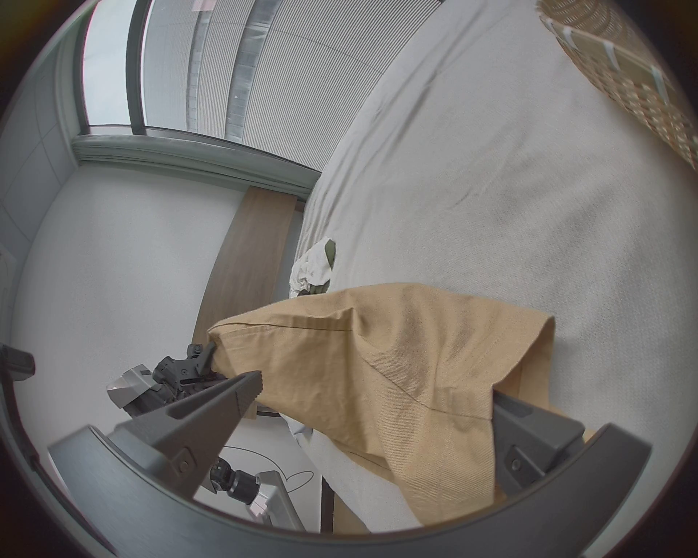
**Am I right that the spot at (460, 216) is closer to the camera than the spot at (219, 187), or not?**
yes

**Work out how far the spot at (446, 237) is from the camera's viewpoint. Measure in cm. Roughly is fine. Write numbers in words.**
twenty centimetres

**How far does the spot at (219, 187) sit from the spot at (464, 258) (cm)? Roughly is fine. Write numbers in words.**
one hundred sixty-nine centimetres

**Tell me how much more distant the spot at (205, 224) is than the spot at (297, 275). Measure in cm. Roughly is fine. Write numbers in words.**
forty-one centimetres

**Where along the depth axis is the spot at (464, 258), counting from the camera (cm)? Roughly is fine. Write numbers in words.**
seventeen centimetres

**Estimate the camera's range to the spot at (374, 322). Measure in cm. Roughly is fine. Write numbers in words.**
eighteen centimetres

